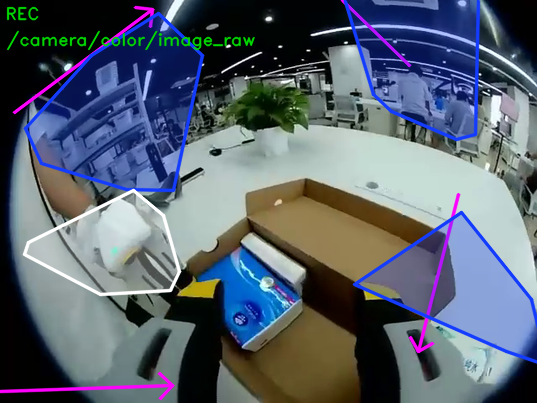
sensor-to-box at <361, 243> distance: 9.2 inches.
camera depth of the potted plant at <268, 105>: 23.2 inches.
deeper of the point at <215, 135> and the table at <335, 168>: The point at <215, 135>.
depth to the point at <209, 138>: 55.3 inches.
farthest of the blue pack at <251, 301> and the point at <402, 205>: The point at <402, 205>.
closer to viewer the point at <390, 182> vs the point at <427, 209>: The point at <427, 209>.
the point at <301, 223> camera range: 10.7 inches.
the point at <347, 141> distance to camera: 30.0 inches.
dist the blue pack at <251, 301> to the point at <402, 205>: 15.5 inches.
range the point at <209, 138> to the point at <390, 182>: 57.2 inches.
